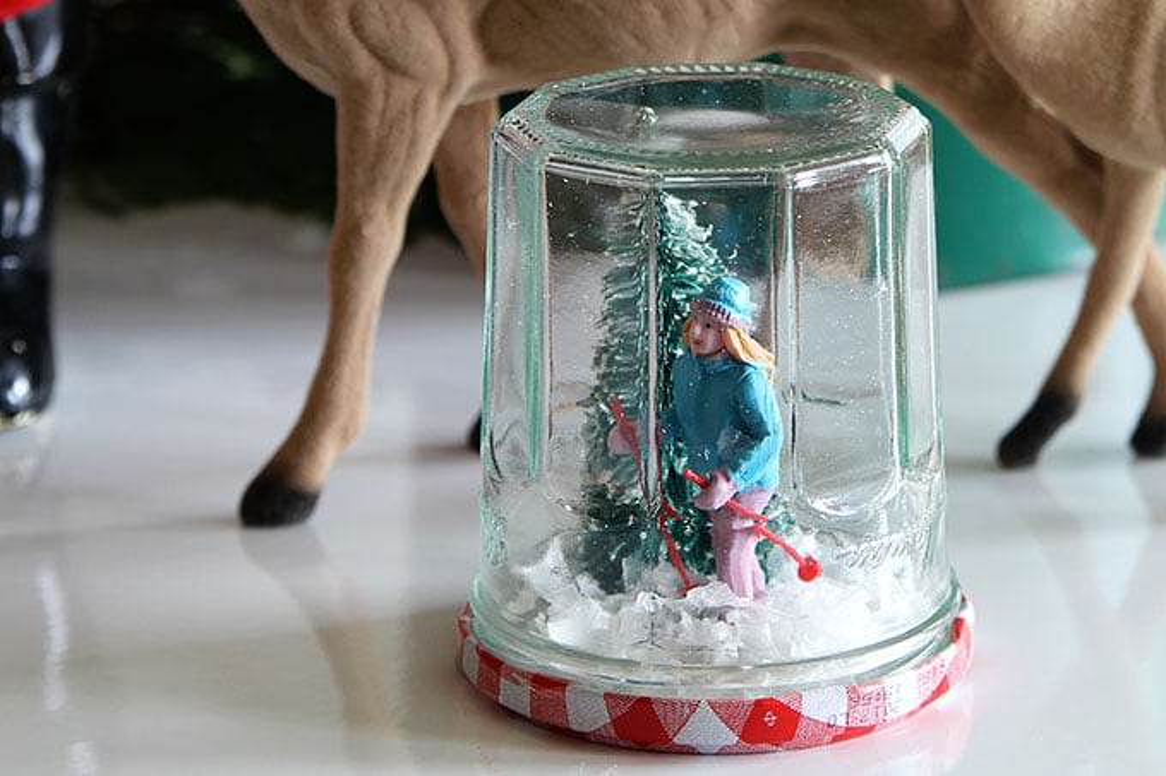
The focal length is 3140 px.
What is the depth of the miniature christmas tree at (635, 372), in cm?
49.2
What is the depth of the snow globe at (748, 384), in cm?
49.2
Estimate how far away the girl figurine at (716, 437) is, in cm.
47.8
